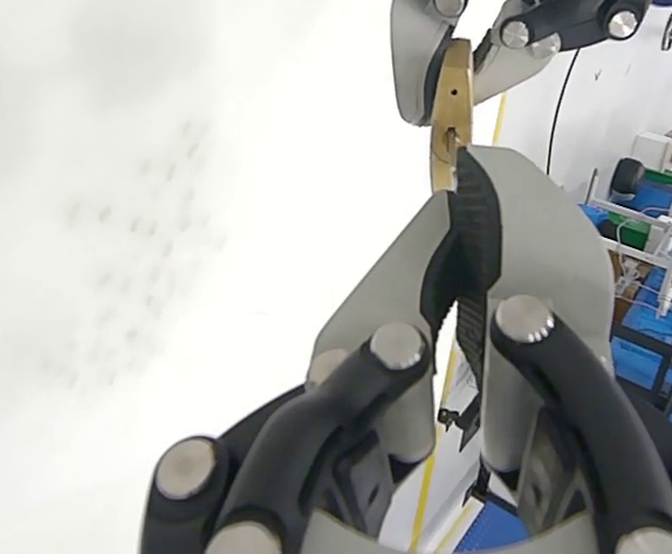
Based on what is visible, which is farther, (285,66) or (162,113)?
(285,66)

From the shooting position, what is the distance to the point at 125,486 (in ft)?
1.232

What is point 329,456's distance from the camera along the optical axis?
0.267ft

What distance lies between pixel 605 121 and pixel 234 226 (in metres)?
3.553

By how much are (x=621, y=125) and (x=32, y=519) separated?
4131 millimetres

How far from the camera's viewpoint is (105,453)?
1.158 feet

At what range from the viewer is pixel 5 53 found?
0.739ft

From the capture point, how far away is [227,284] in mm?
368

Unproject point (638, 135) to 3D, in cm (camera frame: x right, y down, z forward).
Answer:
(249.2, -112.7, 410.1)

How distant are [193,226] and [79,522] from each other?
7.23 inches

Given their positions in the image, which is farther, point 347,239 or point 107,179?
point 347,239

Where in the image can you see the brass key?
(445, 166)

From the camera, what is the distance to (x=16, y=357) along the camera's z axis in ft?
0.943

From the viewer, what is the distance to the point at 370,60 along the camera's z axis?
14.94 inches

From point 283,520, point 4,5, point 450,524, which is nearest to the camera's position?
point 283,520

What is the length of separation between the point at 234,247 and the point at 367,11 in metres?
0.179

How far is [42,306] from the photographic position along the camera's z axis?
11.21 inches

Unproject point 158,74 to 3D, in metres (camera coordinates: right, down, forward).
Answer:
(-0.084, -0.097, 0.273)
